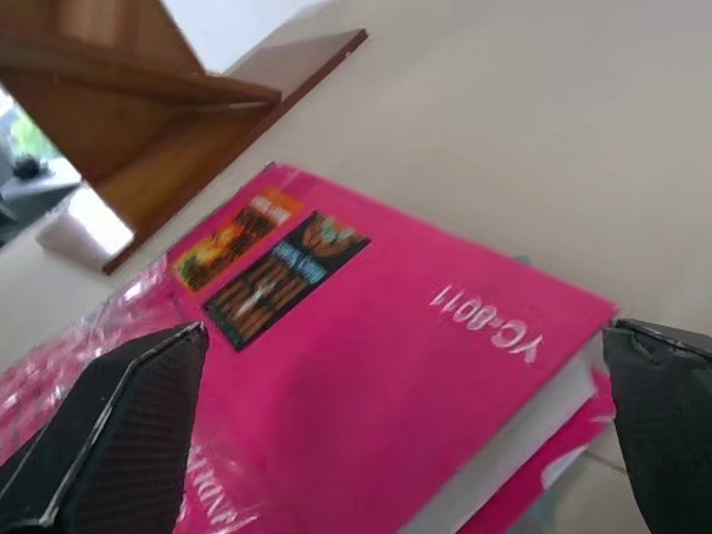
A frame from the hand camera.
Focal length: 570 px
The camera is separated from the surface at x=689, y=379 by 73 mm.
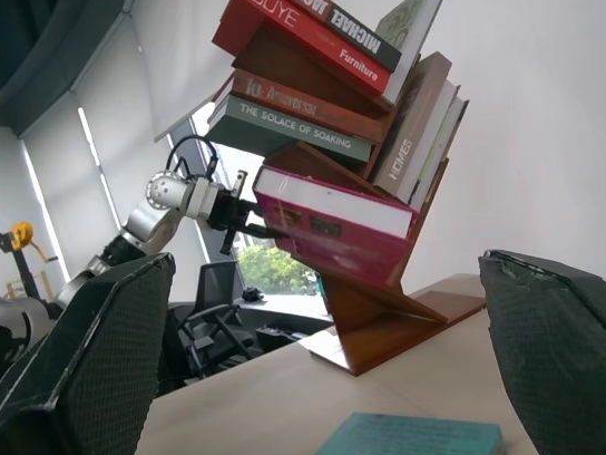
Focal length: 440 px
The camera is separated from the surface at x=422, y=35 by 583 mm.
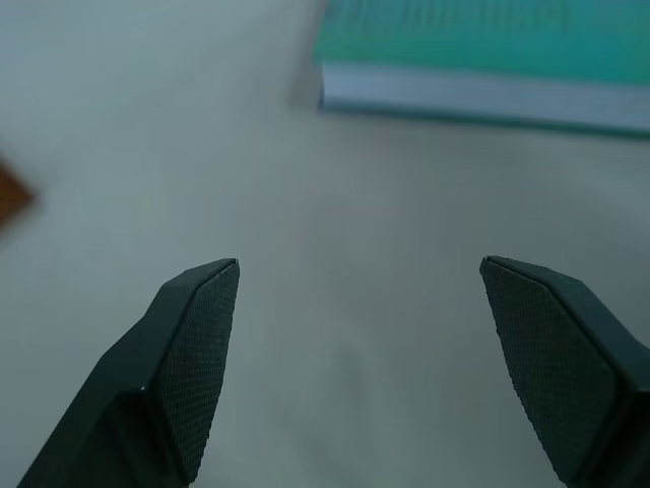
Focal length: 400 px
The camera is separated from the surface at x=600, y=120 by 209 mm.
